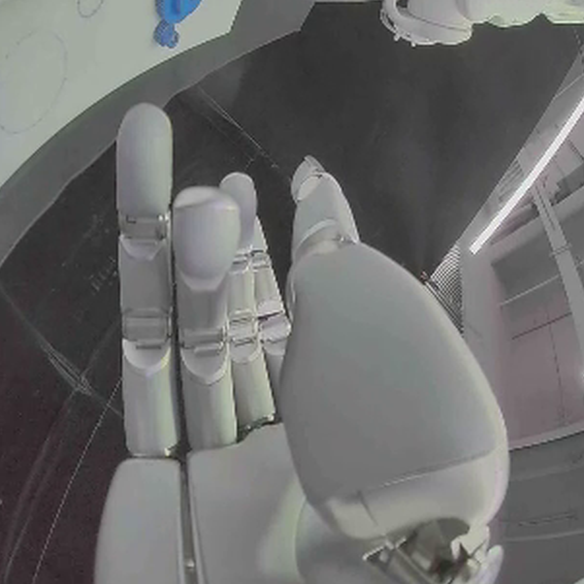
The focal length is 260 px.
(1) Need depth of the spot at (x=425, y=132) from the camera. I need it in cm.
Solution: 96.0cm.
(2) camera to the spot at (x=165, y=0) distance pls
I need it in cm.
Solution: 16.3cm.
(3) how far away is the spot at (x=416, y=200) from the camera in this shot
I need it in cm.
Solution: 115.5cm.
